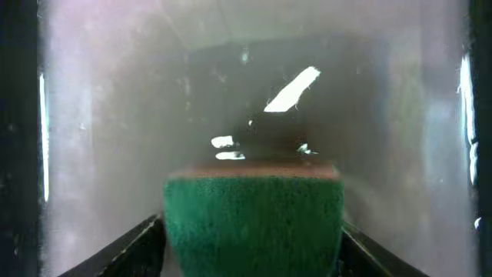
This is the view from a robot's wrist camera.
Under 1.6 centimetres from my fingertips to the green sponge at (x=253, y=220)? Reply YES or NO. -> NO.
